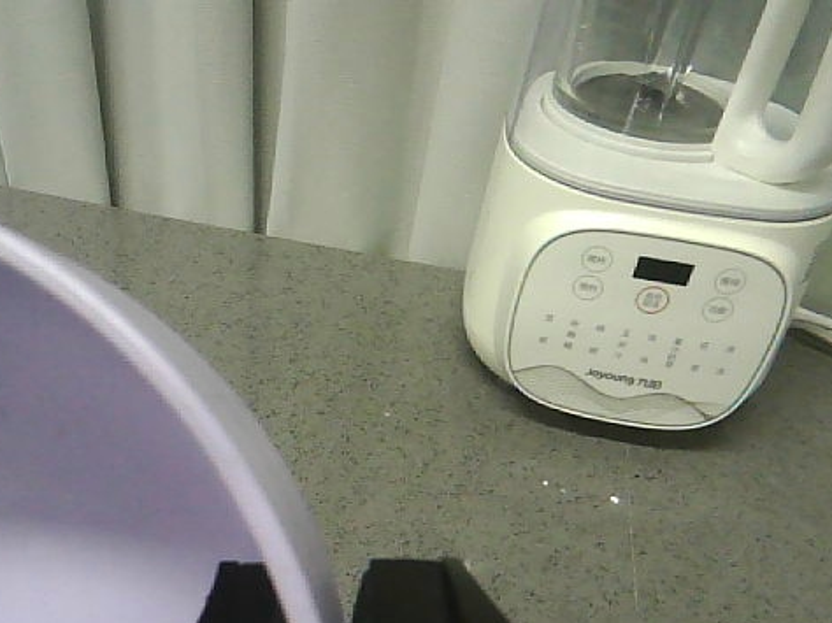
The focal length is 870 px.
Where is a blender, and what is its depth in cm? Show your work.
Pixel: (680, 150)
Edge pixels: (506, 129), (826, 238)
Size in the image = sqrt((826 - 506)^2 + (238 - 129)^2) = 338 px
Actual size: about 19.3 cm
Distance from the camera = focal length * actual size / size in the image = 870 * 19.3 / 338 = 49.7 cm
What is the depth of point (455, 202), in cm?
69.5
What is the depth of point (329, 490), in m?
0.525
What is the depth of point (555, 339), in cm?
53.4
